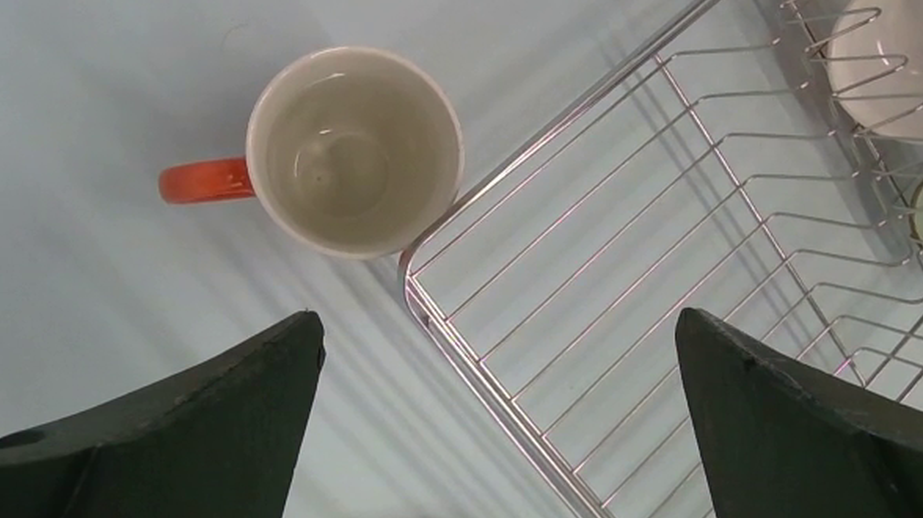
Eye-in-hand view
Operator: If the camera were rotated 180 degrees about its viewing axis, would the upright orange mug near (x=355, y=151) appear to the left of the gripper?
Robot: no
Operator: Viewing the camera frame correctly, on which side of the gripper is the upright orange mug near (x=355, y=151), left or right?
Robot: left
